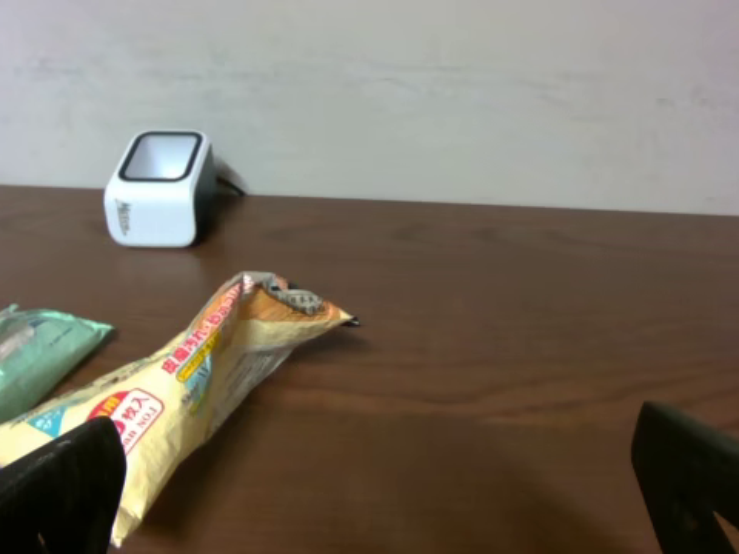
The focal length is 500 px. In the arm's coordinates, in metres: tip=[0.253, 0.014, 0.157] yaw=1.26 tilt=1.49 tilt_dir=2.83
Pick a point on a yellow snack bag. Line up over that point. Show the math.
Yellow snack bag: at (168, 397)
Where the gripper would land: below the picture
Error right in the picture ~ -0.094 m
Error up in the picture ~ 0.110 m
Picture right, in the arm's axes = (cos(yaw), sin(yaw)) = (cos(1.26), sin(1.26)) = (0.306, 0.952)
Picture up, in the arm's axes = (-sin(yaw), cos(yaw)) = (-0.952, 0.306)
Move = error right * picture right + error up * picture up = -0.094 * (0.306, 0.952) + 0.110 * (-0.952, 0.306) = (-0.133, -0.056) m
Goal = tip + move = (0.253, 0.014) + (-0.133, -0.056) = (0.120, -0.042) m
Distance to move = sqrt((-0.133)**2 + (-0.056)**2) = 0.144 m
Lined up before moving (within 0.02 m)? 0.144 >= 0.02, so no
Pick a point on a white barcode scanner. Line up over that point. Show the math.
White barcode scanner: at (162, 183)
Where the gripper would land: below the picture
Error right in the picture ~ -0.200 m
Error up in the picture ~ 0.391 m
Picture right, in the arm's axes = (cos(yaw), sin(yaw)) = (cos(1.26), sin(1.26)) = (0.306, 0.952)
Picture up, in the arm's axes = (-sin(yaw), cos(yaw)) = (-0.952, 0.306)
Move = error right * picture right + error up * picture up = -0.200 * (0.306, 0.952) + 0.391 * (-0.952, 0.306) = (-0.433, -0.071) m
Goal = tip + move = (0.253, 0.014) + (-0.433, -0.071) = (-0.180, -0.057) m
Distance to move = sqrt((-0.433)**2 + (-0.071)**2) = 0.439 m
Lined up before moving (within 0.02 m)? 0.439 >= 0.02, so no
